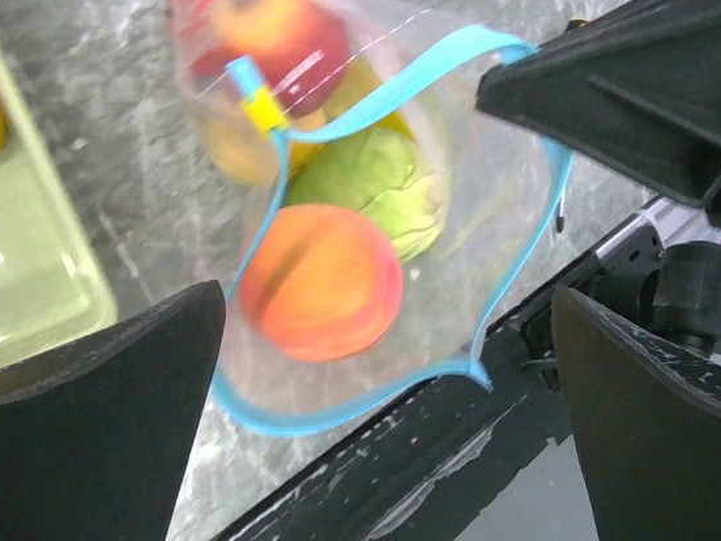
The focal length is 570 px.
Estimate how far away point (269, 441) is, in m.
0.378
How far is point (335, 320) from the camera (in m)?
0.242
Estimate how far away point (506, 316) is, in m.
0.486
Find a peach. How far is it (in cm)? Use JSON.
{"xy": [320, 285], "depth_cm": 24.0}
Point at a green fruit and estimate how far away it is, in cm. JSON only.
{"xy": [371, 174], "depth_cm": 30.9}
